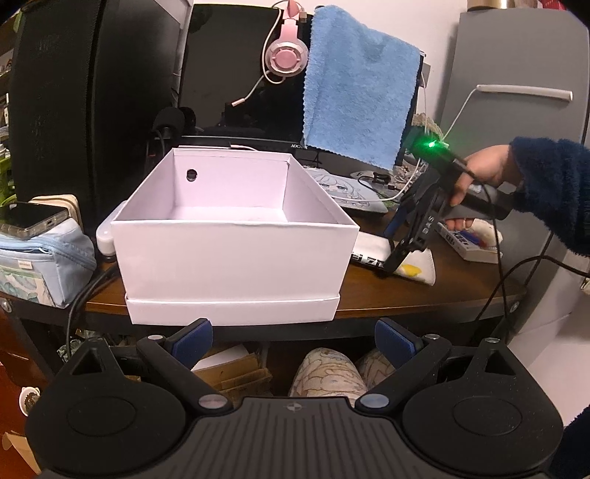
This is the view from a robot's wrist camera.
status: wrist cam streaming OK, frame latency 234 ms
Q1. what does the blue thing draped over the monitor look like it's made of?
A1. It looks like soft, fluffy terry cloth.

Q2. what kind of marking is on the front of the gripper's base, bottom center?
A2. vertical ridges

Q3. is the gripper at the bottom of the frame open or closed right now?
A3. It's open, with a wide gap between the two jaws.

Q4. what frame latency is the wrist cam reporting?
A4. 234 ms

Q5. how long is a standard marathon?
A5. A marathon is about 42.2 km, or 26.2 miles.

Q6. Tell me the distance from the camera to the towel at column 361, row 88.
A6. ~55.1 cm.

